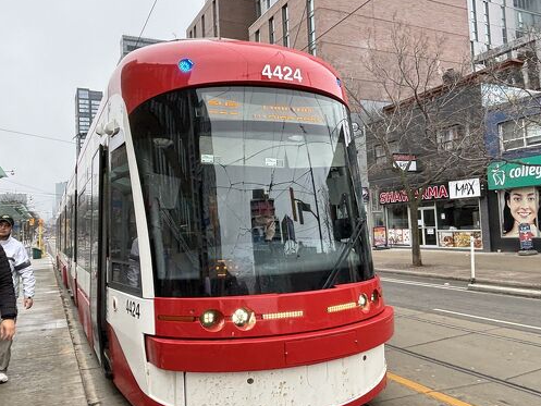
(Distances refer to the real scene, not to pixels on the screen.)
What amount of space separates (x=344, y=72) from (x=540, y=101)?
83.9ft

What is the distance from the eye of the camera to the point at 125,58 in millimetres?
4336

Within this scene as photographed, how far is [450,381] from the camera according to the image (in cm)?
517

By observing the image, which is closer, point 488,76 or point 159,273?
point 159,273

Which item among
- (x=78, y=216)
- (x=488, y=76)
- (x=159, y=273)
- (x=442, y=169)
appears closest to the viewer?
(x=159, y=273)

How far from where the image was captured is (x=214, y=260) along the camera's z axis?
3.48m

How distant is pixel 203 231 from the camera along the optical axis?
3.54m

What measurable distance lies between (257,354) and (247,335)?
0.14m

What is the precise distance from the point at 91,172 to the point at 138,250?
2735mm

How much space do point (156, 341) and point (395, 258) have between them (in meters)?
19.9

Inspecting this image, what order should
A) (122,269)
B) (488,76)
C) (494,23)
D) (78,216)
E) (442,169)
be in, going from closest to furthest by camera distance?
(122,269) → (78,216) → (488,76) → (442,169) → (494,23)

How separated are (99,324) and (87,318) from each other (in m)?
1.45

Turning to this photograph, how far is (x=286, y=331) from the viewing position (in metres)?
3.42

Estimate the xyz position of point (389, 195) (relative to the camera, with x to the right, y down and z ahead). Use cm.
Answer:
(654, -42, 2743)

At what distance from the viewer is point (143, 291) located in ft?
11.7

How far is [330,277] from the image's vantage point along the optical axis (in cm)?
372

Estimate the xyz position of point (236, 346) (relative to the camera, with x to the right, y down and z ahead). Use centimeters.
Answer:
(-22, 95, 329)

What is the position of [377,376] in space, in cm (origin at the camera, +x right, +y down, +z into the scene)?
(85, 138, 395)

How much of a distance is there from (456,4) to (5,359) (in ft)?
162

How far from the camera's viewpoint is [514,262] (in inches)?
687

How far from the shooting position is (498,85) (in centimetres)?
1448

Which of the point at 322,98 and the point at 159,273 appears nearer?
the point at 159,273

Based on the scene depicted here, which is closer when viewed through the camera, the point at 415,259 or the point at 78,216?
the point at 78,216
